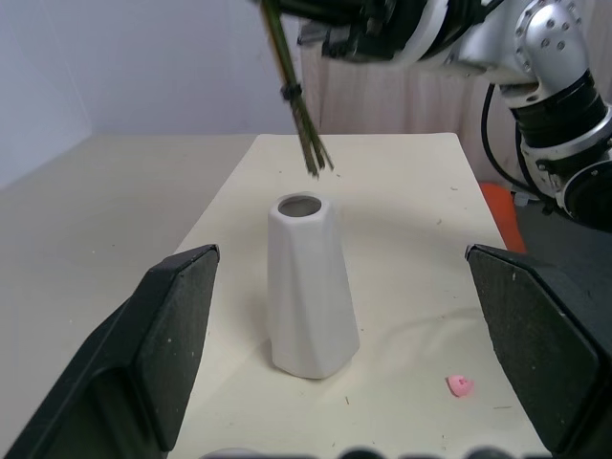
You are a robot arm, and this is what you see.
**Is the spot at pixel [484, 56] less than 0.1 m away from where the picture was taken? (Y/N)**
N.

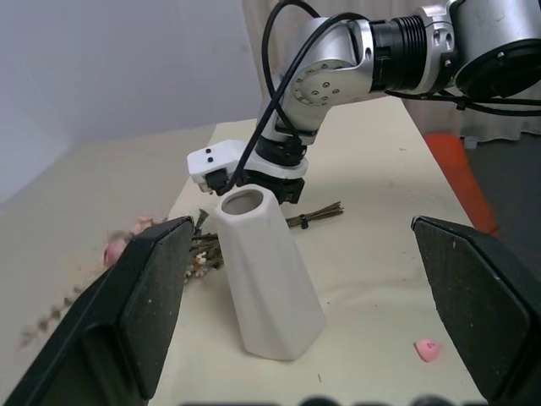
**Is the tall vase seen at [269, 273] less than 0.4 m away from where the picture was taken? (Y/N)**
Y.

